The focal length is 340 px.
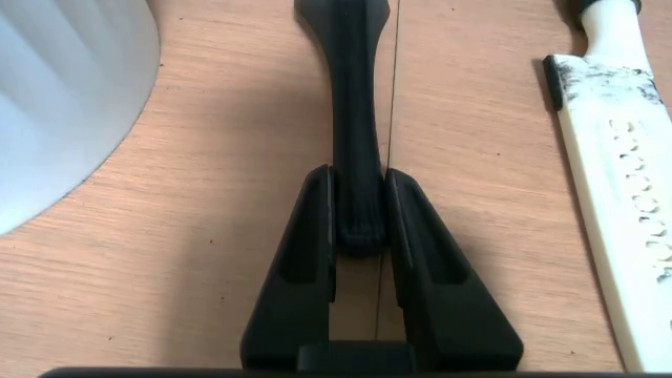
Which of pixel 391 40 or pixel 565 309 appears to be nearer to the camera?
pixel 565 309

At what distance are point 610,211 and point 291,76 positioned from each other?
0.520 ft

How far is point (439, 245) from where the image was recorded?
9.4 cm

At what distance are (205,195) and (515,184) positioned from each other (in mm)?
139

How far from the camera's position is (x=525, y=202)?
15.3 cm

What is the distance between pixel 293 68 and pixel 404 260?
130 mm

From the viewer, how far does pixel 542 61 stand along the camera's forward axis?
202mm

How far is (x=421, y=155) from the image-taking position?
0.531 feet

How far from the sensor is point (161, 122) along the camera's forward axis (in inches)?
6.15

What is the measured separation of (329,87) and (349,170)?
0.068 m

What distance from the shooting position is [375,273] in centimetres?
13.2

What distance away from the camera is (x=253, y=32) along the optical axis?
19.3 cm

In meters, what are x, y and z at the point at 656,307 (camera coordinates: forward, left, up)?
(0.121, -0.116, -0.044)

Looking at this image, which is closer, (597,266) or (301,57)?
(597,266)

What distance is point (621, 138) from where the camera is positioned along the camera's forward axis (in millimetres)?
159

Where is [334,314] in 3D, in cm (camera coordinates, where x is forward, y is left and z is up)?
(12.4, 0.0, -4.7)

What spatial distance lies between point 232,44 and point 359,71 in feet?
0.274

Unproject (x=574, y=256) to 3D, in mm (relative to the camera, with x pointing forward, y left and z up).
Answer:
(141, -101, -30)

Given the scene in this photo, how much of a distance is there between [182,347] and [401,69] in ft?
0.552

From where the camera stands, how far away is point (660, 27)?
0.230 metres

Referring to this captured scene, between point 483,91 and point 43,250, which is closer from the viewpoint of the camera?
point 43,250
